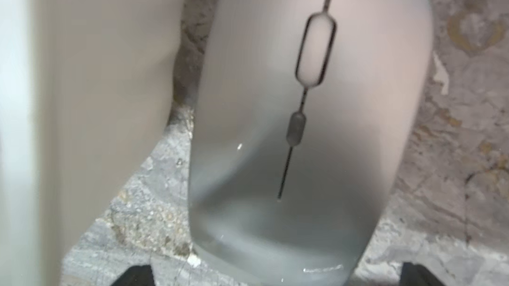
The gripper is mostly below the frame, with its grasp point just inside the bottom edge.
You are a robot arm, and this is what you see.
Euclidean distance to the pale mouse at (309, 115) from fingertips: 51 mm.
